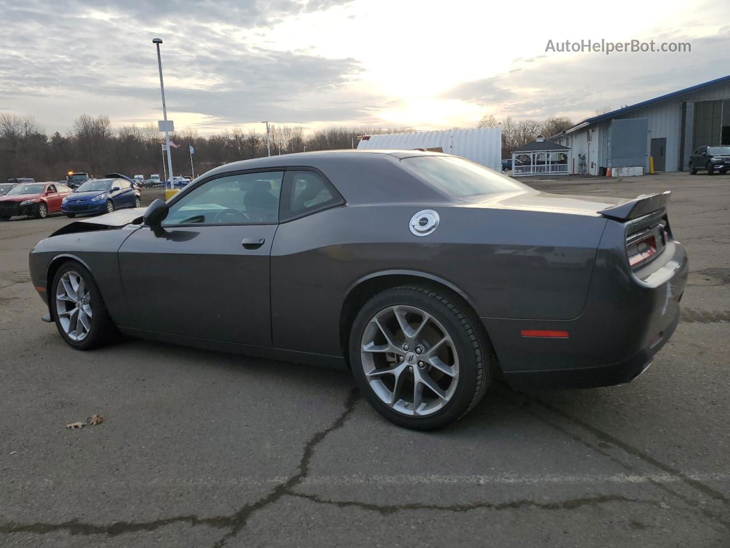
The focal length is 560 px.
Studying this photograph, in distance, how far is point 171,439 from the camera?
305 centimetres

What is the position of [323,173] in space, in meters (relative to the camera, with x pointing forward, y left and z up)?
(3.43, 0.25, 0.61)

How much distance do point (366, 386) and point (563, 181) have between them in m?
34.4

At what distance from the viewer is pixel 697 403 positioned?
3.21 m

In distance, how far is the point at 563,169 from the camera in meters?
50.8

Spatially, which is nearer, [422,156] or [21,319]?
[422,156]

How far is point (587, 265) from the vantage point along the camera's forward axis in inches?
99.0

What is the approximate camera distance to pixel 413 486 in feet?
8.21

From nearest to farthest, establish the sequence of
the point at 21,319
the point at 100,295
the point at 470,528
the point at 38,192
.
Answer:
the point at 470,528 → the point at 100,295 → the point at 21,319 → the point at 38,192

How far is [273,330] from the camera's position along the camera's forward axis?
3.51 m

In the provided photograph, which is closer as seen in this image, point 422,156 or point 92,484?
point 92,484

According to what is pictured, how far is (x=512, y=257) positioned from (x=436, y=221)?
455mm

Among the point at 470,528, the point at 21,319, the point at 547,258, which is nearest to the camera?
the point at 470,528

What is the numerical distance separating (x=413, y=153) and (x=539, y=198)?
2.82ft

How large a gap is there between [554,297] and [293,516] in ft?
4.89

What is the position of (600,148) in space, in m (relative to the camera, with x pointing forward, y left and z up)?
(40.94, -17.10, 9.10)

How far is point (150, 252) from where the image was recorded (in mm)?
4039

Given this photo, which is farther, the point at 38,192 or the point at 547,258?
the point at 38,192

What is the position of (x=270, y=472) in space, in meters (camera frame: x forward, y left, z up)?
(2.67, 0.45, -0.94)

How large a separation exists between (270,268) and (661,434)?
91.6 inches

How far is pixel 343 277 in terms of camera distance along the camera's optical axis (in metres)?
3.16

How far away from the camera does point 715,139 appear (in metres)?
36.9

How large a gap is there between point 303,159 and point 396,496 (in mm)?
2107
